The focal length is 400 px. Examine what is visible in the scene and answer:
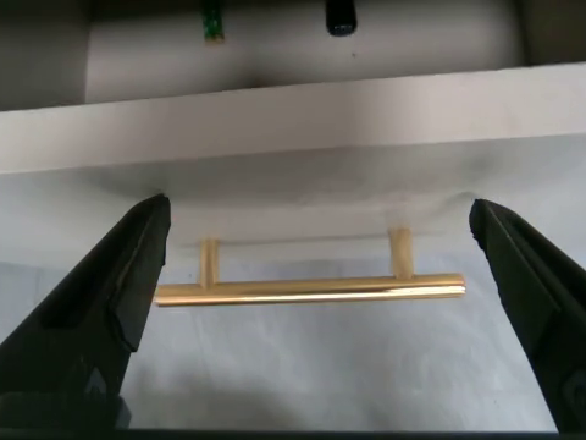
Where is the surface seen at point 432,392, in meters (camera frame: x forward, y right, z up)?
(0.559, 0.195, -0.241)

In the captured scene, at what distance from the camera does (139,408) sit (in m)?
0.627

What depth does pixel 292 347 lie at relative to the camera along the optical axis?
61.4cm

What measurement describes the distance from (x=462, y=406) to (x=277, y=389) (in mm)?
262

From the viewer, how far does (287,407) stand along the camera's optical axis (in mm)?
604

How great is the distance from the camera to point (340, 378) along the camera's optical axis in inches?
23.68

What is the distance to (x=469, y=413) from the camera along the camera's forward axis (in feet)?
1.787

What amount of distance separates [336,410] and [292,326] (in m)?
0.135

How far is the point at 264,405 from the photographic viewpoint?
23.97 inches

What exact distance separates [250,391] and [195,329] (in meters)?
0.129

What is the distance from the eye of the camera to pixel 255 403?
611mm

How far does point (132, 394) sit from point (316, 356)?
0.297 m

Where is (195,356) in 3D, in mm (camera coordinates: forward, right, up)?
(633, -153, -214)

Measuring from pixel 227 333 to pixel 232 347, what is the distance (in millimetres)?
24

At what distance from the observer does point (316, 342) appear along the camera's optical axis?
608 millimetres

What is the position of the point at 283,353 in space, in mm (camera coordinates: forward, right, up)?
(612, -14, -203)

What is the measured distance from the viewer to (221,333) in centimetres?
62.9
